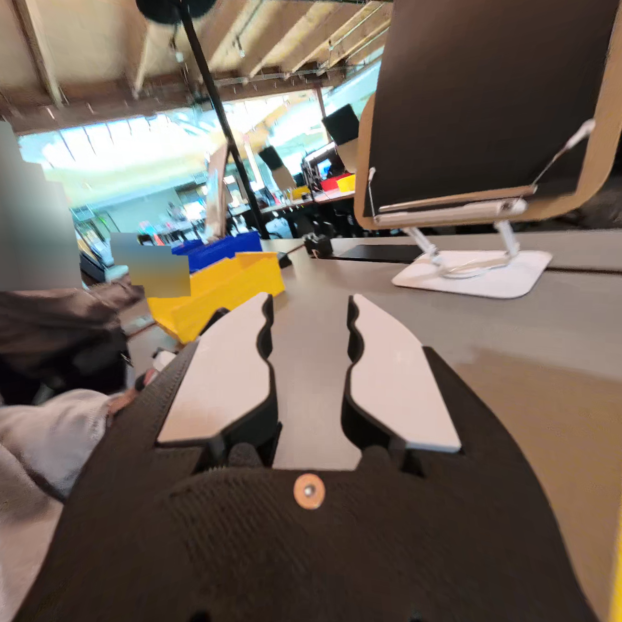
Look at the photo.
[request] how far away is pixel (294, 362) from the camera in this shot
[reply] 42 cm.
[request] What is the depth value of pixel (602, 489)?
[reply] 18 cm.
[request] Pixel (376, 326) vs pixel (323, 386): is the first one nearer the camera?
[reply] Yep.
